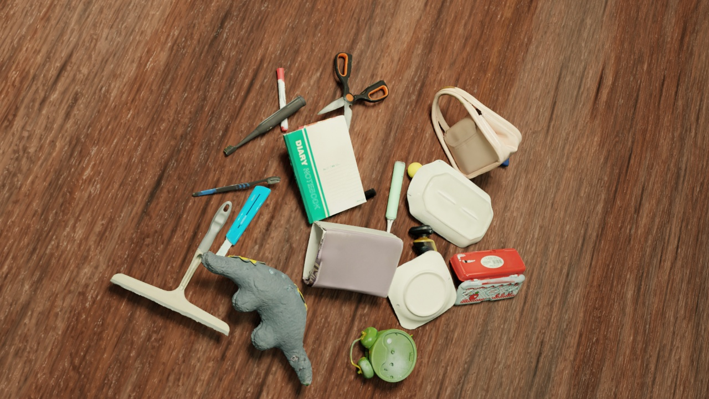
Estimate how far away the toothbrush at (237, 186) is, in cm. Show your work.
Edge pixels: (192, 195), (280, 179)
Actual span parallel to the image plane ≈ 19.3 cm
Span in the image = √((280 − 192)² + (195 − 179)²) = 89 px
Focal length ≈ 510 px
Distance from the camera = focal length × actual span ÷ span in the image = 510 × 19.3 ÷ 89 = 110.6 cm
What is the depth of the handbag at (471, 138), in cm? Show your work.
Edge pixels: (436, 93), (515, 152)
Actual span parallel to the image plane ≈ 24.3 cm
Span in the image = √((515 − 436)² + (152 − 93)²) = 99 px
Distance from the camera = focal length × actual span ÷ span in the image = 510 × 24.3 ÷ 99 = 125.2 cm
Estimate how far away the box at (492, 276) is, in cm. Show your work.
Edge pixels: (454, 273), (525, 265)
Actual span parallel to the image plane ≈ 18.3 cm
Span in the image = √((525 − 454)² + (273 − 265)²) = 71 px
Distance from the camera = focal length × actual span ÷ span in the image = 510 × 18.3 ÷ 71 = 131.5 cm
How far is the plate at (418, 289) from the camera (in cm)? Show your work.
Edge pixels: (391, 304), (451, 275)
Actual span parallel to the image plane ≈ 15.8 cm
Span in the image = √((451 − 391)² + (304 − 275)²) = 67 px
Distance from the camera = focal length × actual span ÷ span in the image = 510 × 15.8 ÷ 67 = 120.3 cm
